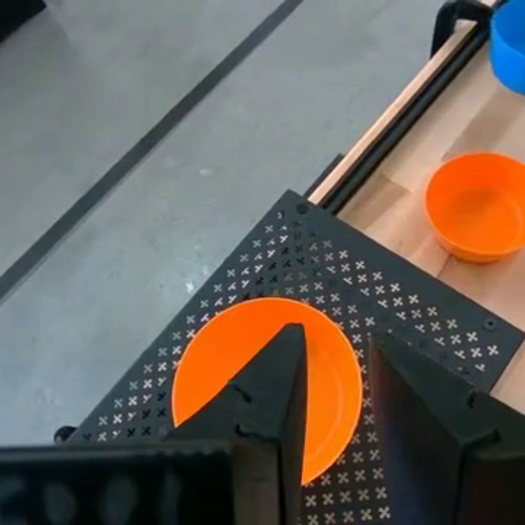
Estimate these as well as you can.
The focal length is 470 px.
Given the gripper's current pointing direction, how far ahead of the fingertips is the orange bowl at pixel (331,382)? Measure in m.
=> Roughly 0.153 meters
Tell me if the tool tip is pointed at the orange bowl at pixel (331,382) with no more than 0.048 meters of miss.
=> No
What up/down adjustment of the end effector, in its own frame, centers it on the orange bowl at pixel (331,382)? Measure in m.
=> Down: 0.111 meters
